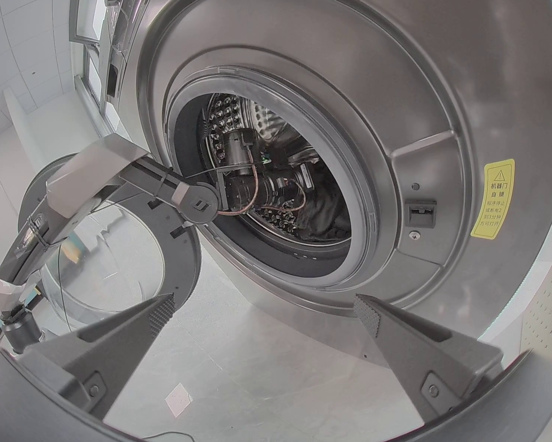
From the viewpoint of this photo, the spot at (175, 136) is 9.2in away.
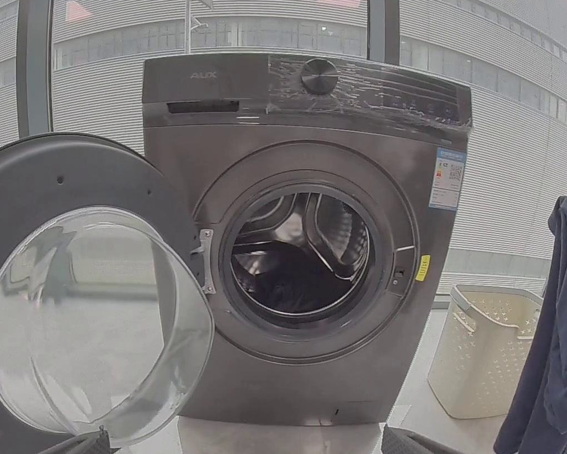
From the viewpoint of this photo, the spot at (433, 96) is 19.0in away.
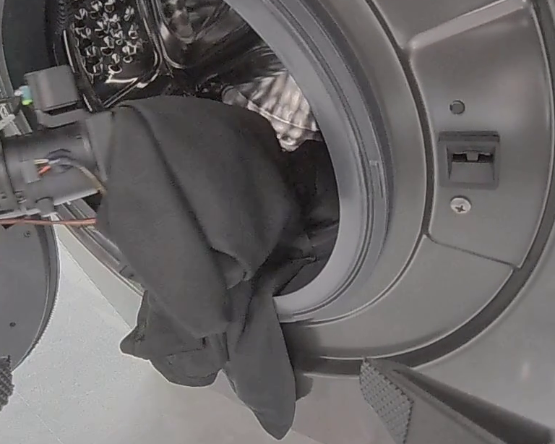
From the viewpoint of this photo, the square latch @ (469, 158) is 5.3in away.
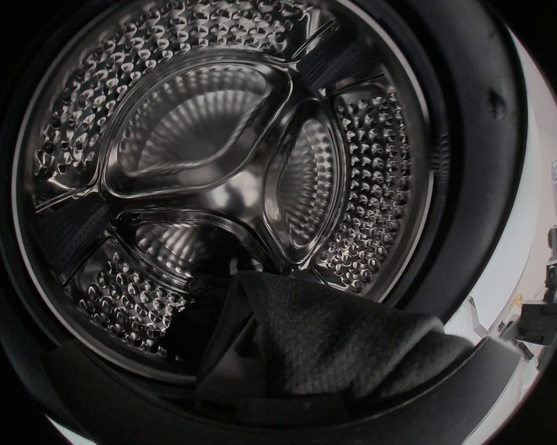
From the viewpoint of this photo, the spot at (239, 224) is 10.3in away.
